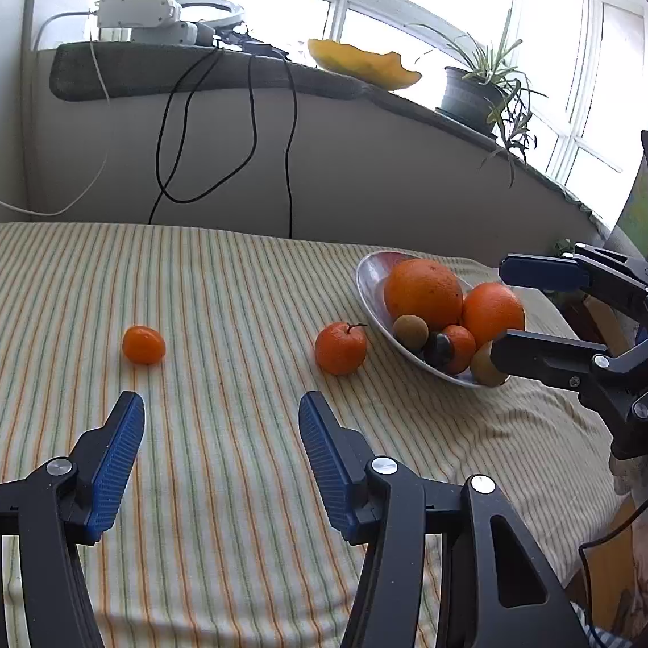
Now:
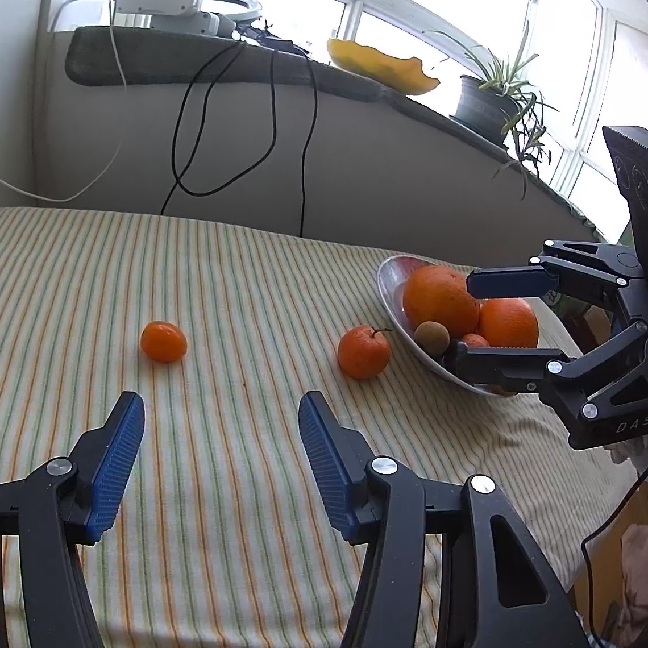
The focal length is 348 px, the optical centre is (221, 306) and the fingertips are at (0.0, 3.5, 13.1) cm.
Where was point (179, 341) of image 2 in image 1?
[157, 344]
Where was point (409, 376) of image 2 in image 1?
[391, 370]
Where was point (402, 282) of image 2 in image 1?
[384, 277]
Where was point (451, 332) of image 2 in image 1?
[430, 325]
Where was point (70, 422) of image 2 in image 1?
[57, 424]
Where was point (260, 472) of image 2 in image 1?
[233, 467]
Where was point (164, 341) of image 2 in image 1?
[143, 344]
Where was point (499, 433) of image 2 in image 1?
[487, 425]
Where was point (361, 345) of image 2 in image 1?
[336, 341]
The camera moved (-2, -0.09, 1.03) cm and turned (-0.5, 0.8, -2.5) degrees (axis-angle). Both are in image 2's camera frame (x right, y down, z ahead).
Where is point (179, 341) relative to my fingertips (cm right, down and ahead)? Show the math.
In image 1: (157, 344)
Lens distortion: small
Corrected for the turn = (157, 344) rotated by (0.5, -0.8, 2.5) degrees = (150, 338)
Parallax in x = 150 − 179 = -29 px
Pixels from centre = 150 − 221 = -71 px
Depth = (focal length × move right − pixels from centre × move ahead) ÷ parallax = (348 × (-2) − (-71) × 1.03) ÷ (-29) = (-696 − (-73.13)) ÷ (-29) = -622.87 ÷ (-29) = 21.5 cm
Right of the camera = (x − centre x) × depth ÷ focal length = (179 − 221) × 21.5 ÷ 348 = -2.6 cm
Down from the camera = (y − centre y) × depth ÷ focal length = (341 − 306) × 21.5 ÷ 348 = 2.2 cm
From the fingertips = (right, down, depth) − fingertips = (-2.6, 2.2, 21.5) − (0.0, 3.5, 13.1) = (-2.6, -1.3, 8.4) cm
Would closing now pinch that exact spot? no
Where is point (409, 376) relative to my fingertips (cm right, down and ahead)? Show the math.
In image 1: (391, 370)
Lens distortion: too large to triangulate
Depth by eye ≈ 24.4 cm
Right of the camera ≈ 14.9 cm
Down from the camera ≈ 5.5 cm
From the fingertips = (right, down, depth) − fingertips = (14.9, 5.5, 24.4) − (0.0, 3.5, 13.1) = (14.9, 2.0, 11.3) cm
Would closing now pinch that exact spot? no
